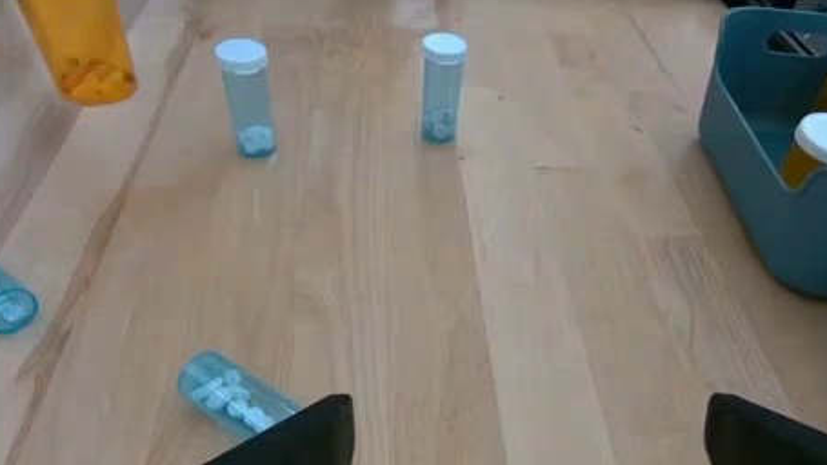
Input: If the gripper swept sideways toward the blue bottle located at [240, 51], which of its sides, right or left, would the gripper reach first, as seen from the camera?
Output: Right
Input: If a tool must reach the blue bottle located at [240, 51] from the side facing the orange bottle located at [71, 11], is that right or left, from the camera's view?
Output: Left
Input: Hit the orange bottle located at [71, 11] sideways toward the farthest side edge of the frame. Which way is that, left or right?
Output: Right
